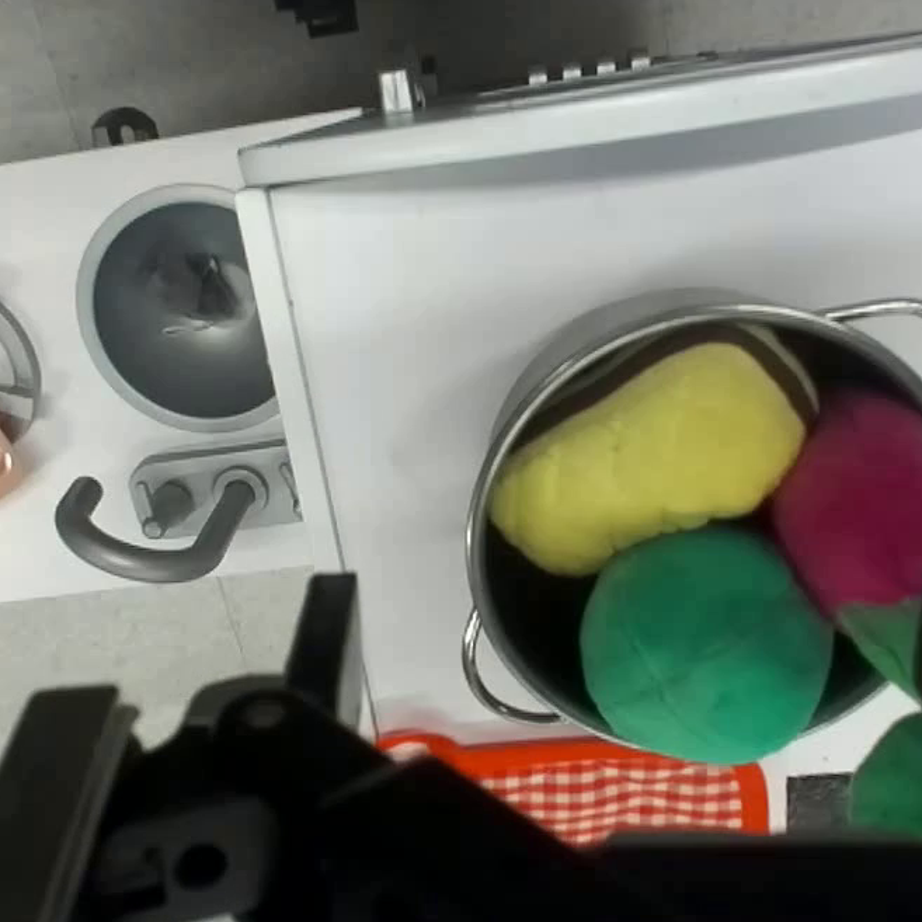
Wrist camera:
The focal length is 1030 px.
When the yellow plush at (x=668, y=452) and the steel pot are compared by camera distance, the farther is the steel pot.
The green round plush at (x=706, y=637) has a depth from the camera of 237 mm.
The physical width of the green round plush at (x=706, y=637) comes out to 58 mm.
